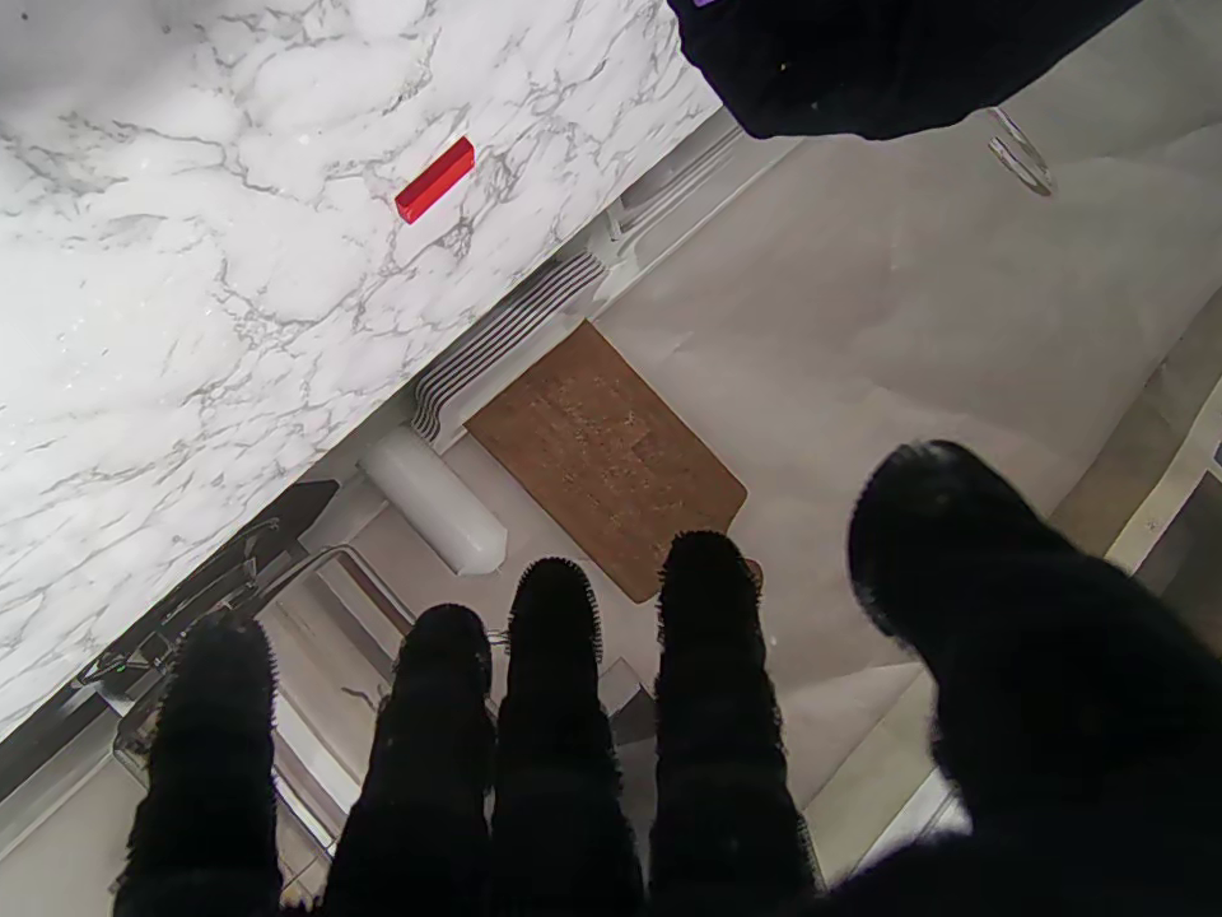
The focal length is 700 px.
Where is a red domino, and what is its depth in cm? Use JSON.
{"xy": [456, 161], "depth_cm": 32.1}
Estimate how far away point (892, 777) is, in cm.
66.7
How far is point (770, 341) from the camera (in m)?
0.71
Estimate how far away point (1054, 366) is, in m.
0.73
